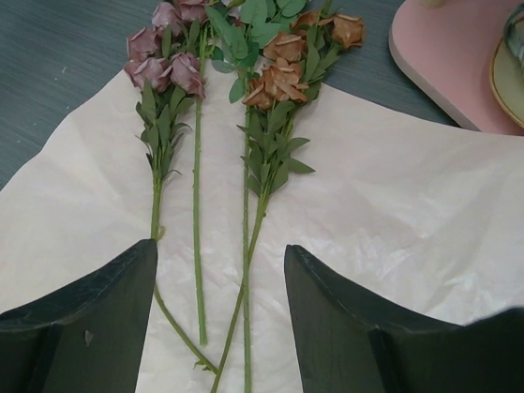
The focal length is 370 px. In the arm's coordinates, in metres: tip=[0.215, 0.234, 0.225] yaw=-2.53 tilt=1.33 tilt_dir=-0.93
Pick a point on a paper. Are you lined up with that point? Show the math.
Paper: pixel (410, 204)
Spot straight below the gripper: (246, 328)
Offset right in the picture ≈ 0.162 m
Offset up in the picture ≈ 0.114 m
Picture right, in the arm's axes = (cos(yaw), sin(yaw)) = (cos(-2.53), sin(-2.53)) = (-0.819, -0.574)
Picture up, in the arm's axes = (-sin(yaw), cos(yaw)) = (0.574, -0.819)
Move = offset right × picture right + offset up × picture up = 0.162 × (-0.819, -0.574) + 0.114 × (0.574, -0.819) = (-0.067, -0.186) m
Goal = tip + move = (0.215, 0.234) + (-0.067, -0.186) = (0.148, 0.048) m
Distance to move = √((-0.067)² + (-0.186)²) = 0.198 m
Lined up (within 0.02 m)? 0.198 ≥ 0.02, so no
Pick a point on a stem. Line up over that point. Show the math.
Stem: pixel (158, 186)
Spot straight below the gripper: (246, 328)
Offset right in the picture ≈ -0.090 m
Offset up in the picture ≈ 0.144 m
Picture right, in the arm's axes = (cos(yaw), sin(yaw)) = (cos(-2.53), sin(-2.53)) = (-0.819, -0.574)
Picture up, in the arm's axes = (-sin(yaw), cos(yaw)) = (0.574, -0.819)
Move = offset right × picture right + offset up × picture up = -0.090 × (-0.819, -0.574) + 0.144 × (0.574, -0.819) = (0.156, -0.066) m
Goal = tip + move = (0.215, 0.234) + (0.156, -0.066) = (0.371, 0.168) m
Distance to move = √(0.156² + (-0.066)²) = 0.169 m
Lined up already (within 0.02 m)? 0.169 ≥ 0.02, so no
